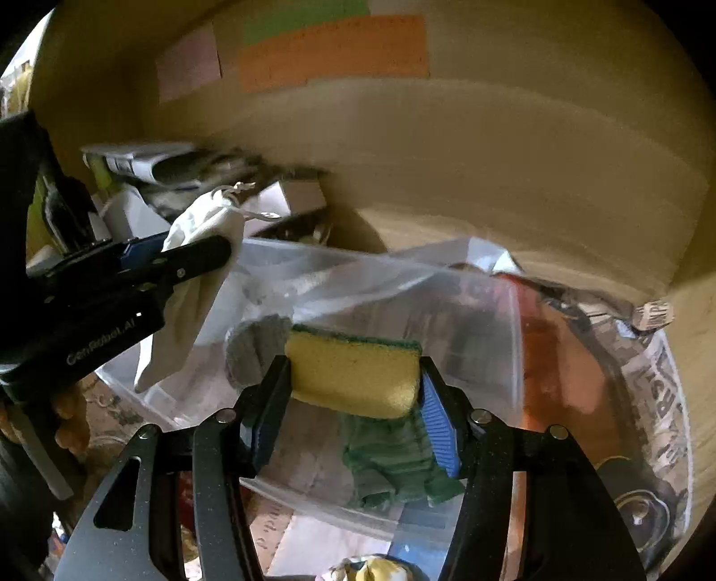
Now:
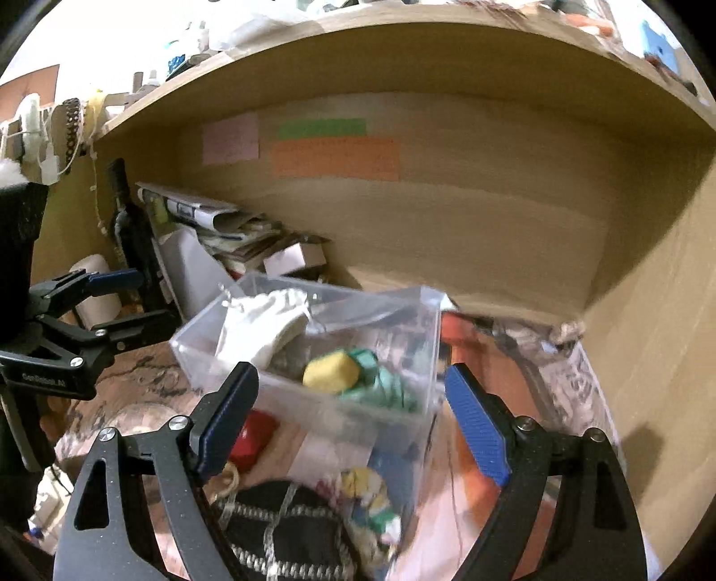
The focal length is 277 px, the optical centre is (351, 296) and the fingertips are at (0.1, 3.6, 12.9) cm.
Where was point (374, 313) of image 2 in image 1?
[399, 279]
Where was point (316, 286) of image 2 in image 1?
[305, 249]
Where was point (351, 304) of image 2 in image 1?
[362, 269]
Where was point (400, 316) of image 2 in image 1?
[438, 282]
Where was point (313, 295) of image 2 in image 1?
[302, 260]
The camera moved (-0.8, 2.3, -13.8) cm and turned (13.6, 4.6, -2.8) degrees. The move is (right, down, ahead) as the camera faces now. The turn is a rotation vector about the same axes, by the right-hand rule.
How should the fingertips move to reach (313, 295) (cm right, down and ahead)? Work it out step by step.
In image 1: (302, 260)
Lens distortion: small
Corrected for the turn = (302, 260) rotated by (-13.6, -4.6, 2.8) degrees = (279, 323)
Parallax in x = 279 - 313 = -34 px
Pixels from centre = 279 - 351 = -72 px
Depth = (focal length * move right - pixels from centre * move ahead) / parallax = (277 * (-0.8) - (-72) * (-13.8)) / (-34) = (-221.6 - 993.6) / (-34) = -1215.2 / (-34) = 35.7 cm
Right of the camera = (x - centre x) * depth / focal length = (313 - 351) * 35.7 / 277 = -4.9 cm
Down from the camera = (y - centre y) * depth / focal length = (295 - 296) * 35.7 / 277 = -0.1 cm
From the fingertips = (right, down, depth) - fingertips = (-4.9, -0.1, 35.7) - (0.1, 3.6, 12.9) = (-5.0, -3.7, 22.8) cm
Between the fingers? no
